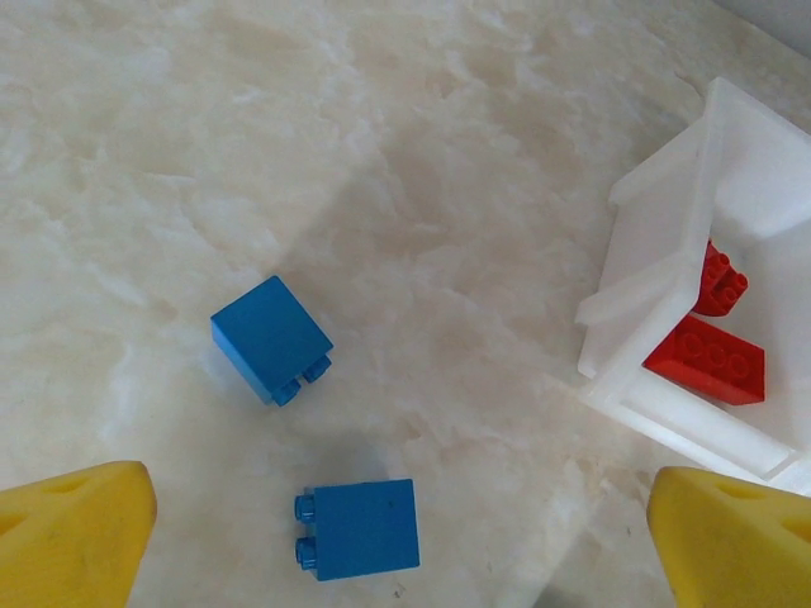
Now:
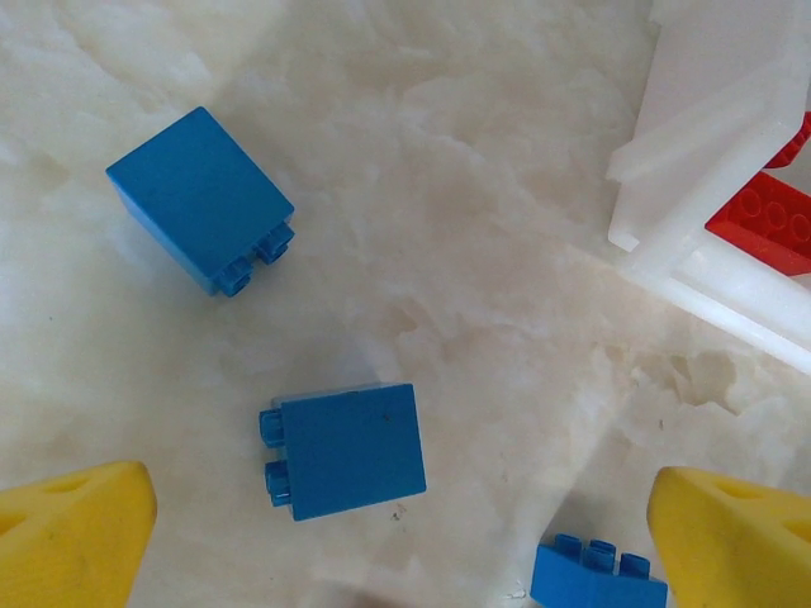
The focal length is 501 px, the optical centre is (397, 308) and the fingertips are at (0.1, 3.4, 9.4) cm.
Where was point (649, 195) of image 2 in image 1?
[608, 336]
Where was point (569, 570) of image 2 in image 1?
out of view
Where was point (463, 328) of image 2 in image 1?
[456, 439]
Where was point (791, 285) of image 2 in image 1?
[725, 416]
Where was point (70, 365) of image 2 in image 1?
[160, 452]
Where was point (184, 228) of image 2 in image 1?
[257, 358]
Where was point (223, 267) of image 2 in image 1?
[282, 386]
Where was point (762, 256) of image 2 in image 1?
[705, 389]
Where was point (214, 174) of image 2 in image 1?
[280, 320]
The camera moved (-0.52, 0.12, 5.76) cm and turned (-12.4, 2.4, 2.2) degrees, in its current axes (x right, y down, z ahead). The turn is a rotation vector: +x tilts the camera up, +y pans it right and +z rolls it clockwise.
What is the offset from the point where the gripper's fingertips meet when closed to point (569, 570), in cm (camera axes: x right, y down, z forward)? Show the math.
Match in image 1: out of view, so can't triangulate
Estimated depth ≈ 17.0 cm
Right of the camera = (x - centre x) * depth / focal length = (569 - 397) * 17.0 / 501 = 5.8 cm
Down from the camera = (y - centre y) * depth / focal length = (570 - 308) * 17.0 / 501 = 8.9 cm
Offset = (right, down, depth) - fingertips = (5.8, 8.9, 17.0) - (0.1, 3.4, 9.4) = (5.7, 5.5, 7.6) cm
Would closing now pinch that exact spot? no
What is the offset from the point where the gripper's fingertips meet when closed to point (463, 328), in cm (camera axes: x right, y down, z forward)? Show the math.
Match in image 1: (456, 439)
Lens distortion: small
With the camera's turn undone = (456, 439) rotated by (12.4, -2.4, -2.2) degrees = (436, 326)
Shift in x = 436 - 463 = -27 px
Pixels from centre = 436 - 397 = 39 px
Depth = (focal length * move right - pixels from centre * move ahead) / shift = (501 * (-0.52) - 39 * 5.76) / (-27) = (-260.52 - 224.64) / (-27) = -485.16 / (-27) = 18.0 cm
Right of the camera = (x - centre x) * depth / focal length = (463 - 397) * 18.0 / 501 = 2.4 cm
Down from the camera = (y - centre y) * depth / focal length = (328 - 308) * 18.0 / 501 = 0.7 cm
Offset = (right, down, depth) - fingertips = (2.4, 0.7, 18.0) - (0.1, 3.4, 9.4) = (2.3, -2.7, 8.6) cm
Would closing now pinch that exact spot? no
